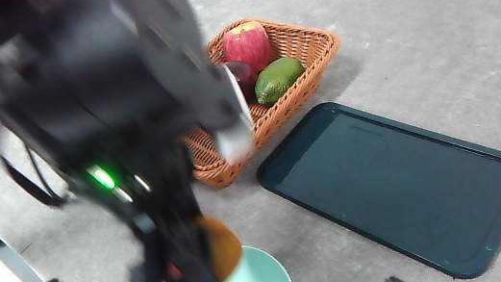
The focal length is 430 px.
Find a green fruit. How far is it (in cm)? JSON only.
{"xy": [283, 72], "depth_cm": 57.1}
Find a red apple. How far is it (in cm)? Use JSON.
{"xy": [246, 41], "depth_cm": 61.5}
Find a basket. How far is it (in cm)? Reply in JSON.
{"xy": [313, 46], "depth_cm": 61.3}
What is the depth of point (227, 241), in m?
0.332
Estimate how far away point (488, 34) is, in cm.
60.6
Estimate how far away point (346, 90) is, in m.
0.606
